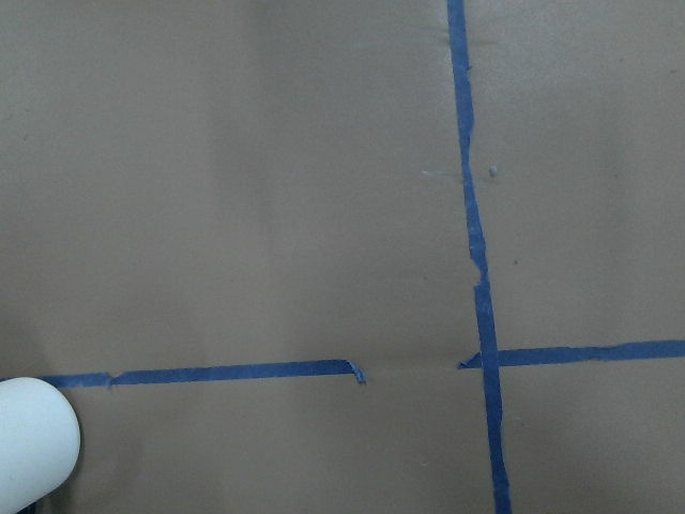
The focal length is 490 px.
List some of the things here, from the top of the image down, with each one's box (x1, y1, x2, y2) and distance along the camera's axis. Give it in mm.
blue tape: [447, 0, 512, 514]; 304 mm
blue tape: [458, 341, 685, 369]; 283 mm
blue tape: [39, 360, 366, 389]; 327 mm
white rounded object: [0, 378, 80, 514]; 336 mm

